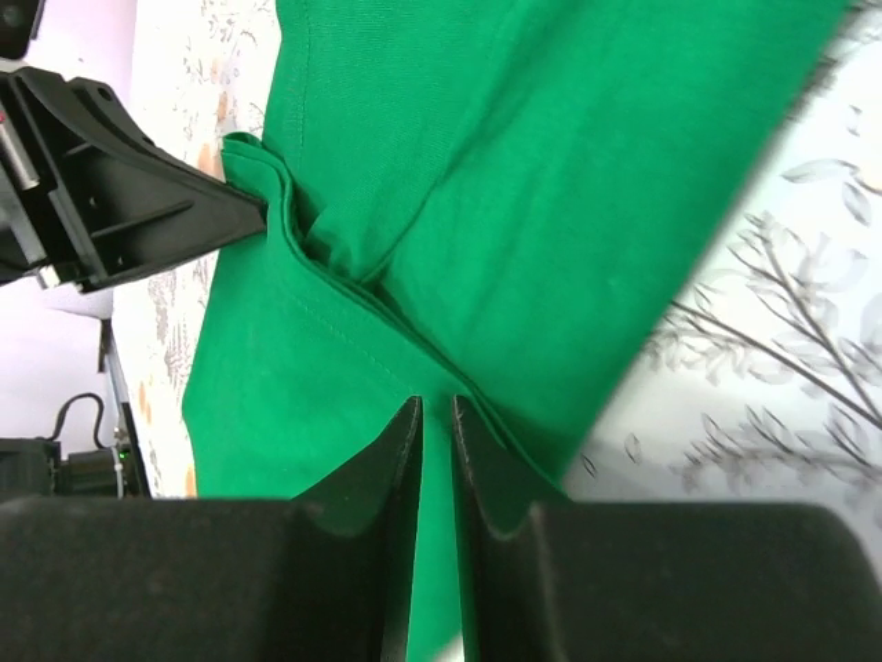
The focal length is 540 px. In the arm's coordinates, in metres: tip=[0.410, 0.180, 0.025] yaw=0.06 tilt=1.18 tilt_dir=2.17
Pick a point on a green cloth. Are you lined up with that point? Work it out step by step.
Green cloth: at (498, 179)
Where the gripper would land if lowered vertically: (449, 405)
Error right in the picture ~ 0.018 m
Error up in the picture ~ 0.060 m
Picture right, in the arm's axes = (cos(yaw), sin(yaw)) = (cos(0.06), sin(0.06)) = (0.998, 0.060)
Picture up, in the arm's axes = (-sin(yaw), cos(yaw)) = (-0.060, 0.998)
Move = error right * picture right + error up * picture up = 0.018 * (0.998, 0.060) + 0.060 * (-0.060, 0.998) = (0.014, 0.061) m
New position = tip + move = (0.410, 0.180) + (0.014, 0.061) = (0.424, 0.241) m
Length of the move = sqrt(0.014**2 + 0.061**2) = 0.063 m
Lined up (within 0.02 m)? 0.063 >= 0.02, so no
